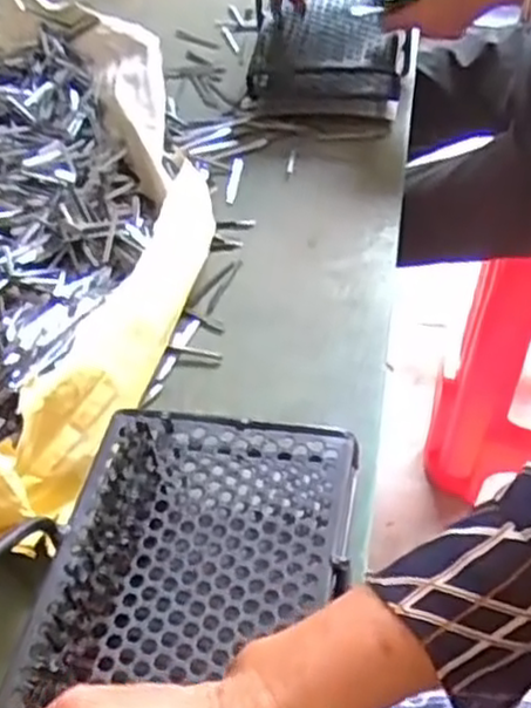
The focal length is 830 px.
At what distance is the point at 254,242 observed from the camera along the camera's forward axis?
0.73 m

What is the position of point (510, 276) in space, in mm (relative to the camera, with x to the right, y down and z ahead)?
(285, -90, 981)

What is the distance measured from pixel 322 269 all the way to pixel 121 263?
16.7 cm

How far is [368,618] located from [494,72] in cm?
100.7

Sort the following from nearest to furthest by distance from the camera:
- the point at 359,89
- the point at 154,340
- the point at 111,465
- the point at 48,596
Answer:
the point at 48,596 → the point at 111,465 → the point at 154,340 → the point at 359,89

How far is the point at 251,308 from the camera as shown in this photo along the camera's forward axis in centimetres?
66.8

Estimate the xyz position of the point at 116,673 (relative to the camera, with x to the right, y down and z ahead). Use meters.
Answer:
(-0.070, 0.150, 0.384)

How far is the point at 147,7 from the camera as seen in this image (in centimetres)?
112.5

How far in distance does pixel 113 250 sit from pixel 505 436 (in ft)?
2.31

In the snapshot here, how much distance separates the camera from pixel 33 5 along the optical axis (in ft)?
3.35

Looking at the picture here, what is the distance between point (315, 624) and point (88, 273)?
1.401 feet

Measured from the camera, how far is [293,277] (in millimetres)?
698

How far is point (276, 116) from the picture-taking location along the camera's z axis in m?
0.88

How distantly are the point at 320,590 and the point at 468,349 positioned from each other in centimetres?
75.8

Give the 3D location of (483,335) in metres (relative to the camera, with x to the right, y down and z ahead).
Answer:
(0.282, -0.023, 1.085)

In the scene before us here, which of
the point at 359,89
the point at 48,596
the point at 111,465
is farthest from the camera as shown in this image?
the point at 359,89

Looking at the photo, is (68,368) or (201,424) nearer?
(201,424)

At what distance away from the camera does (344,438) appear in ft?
1.57

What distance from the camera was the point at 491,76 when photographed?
117.3 cm

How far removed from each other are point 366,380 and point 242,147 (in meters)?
0.34

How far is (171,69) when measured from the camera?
38.88 inches

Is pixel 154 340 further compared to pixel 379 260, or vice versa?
pixel 379 260
